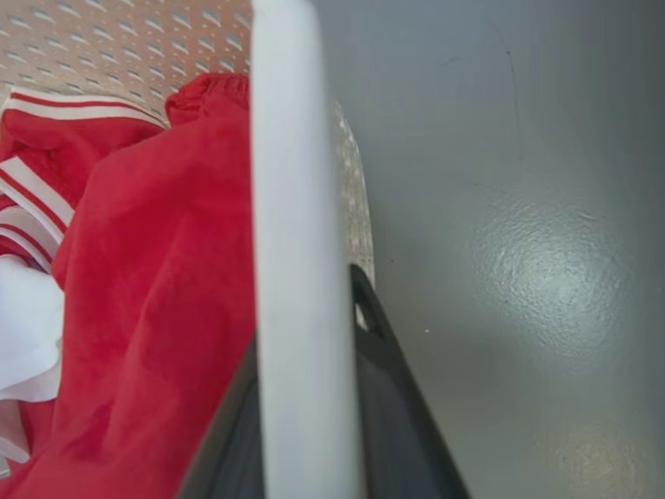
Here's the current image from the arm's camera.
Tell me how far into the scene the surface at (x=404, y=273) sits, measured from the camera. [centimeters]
about 20.6 centimeters
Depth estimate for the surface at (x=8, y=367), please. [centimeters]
about 17.9 centimeters
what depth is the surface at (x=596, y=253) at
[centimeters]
about 18.5 centimeters
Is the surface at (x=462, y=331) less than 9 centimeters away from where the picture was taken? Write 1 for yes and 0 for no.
0
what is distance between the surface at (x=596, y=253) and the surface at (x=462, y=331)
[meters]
about 0.065 meters
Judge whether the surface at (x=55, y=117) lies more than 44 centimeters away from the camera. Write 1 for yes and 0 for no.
0
